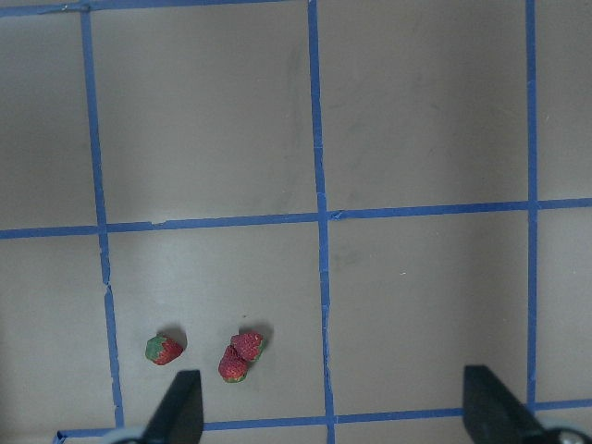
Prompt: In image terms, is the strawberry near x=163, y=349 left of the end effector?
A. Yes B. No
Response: A

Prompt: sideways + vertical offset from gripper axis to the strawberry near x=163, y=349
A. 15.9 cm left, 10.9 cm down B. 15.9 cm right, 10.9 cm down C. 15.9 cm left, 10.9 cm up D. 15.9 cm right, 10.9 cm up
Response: A

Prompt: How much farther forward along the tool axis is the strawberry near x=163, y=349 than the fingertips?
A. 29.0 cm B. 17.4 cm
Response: A

